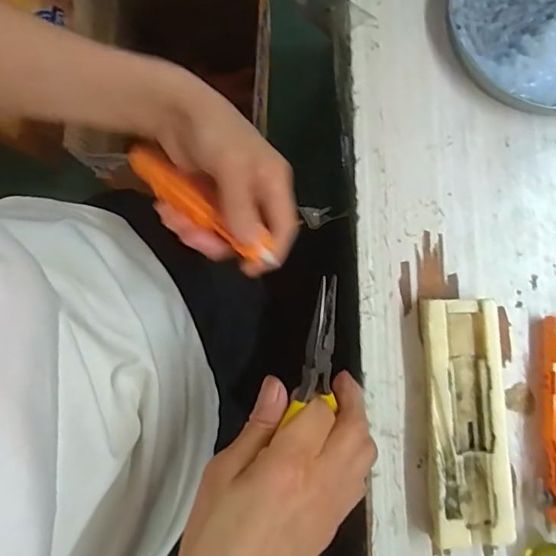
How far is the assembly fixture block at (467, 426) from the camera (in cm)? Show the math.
Edge pixels: (451, 299), (472, 547)
Real span ≈ 15.1 cm
Apparent span = √((472 - 451)² + (547 - 299)²) = 249 px
Focal length ≈ 510 px
Depth = focal length × real span / apparent span = 510 × 15.1 / 249 = 30.9 cm
